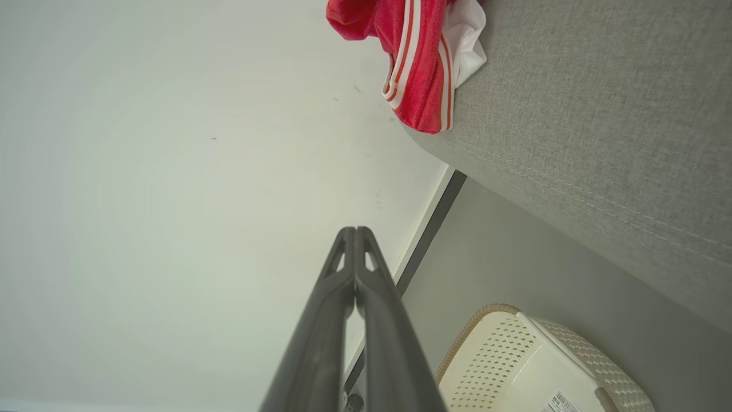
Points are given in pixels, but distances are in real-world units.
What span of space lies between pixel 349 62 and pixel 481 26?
38.1 cm

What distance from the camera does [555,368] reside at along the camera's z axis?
0.429 metres

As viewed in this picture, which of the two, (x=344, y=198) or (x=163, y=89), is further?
(x=344, y=198)

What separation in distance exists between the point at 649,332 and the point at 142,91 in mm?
870

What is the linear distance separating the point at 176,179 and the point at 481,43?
606mm

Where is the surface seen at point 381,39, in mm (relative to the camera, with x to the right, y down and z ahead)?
(14, -169, 243)

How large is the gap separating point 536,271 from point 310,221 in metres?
0.495

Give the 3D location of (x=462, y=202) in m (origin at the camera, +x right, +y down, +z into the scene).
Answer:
(0.248, -0.067, 0.709)

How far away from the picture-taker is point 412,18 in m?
0.215

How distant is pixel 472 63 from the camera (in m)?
0.219

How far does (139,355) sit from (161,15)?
2.913ft

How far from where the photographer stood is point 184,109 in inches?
19.97

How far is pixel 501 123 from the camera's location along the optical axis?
0.206 meters

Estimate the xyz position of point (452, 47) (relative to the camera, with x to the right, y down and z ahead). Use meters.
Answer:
(0.070, -0.148, 0.220)

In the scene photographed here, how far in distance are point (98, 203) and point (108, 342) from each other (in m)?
0.456

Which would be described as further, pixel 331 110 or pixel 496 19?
pixel 331 110

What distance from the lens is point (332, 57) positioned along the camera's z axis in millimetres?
513

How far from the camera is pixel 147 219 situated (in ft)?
1.958

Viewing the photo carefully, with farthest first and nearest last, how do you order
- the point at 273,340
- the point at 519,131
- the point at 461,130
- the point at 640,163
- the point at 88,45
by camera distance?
the point at 273,340 → the point at 88,45 → the point at 461,130 → the point at 519,131 → the point at 640,163

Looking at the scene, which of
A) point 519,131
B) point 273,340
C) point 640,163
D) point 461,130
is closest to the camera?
point 640,163

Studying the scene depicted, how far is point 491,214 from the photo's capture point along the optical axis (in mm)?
618

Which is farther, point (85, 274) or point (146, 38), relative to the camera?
point (85, 274)

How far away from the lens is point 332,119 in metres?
0.569
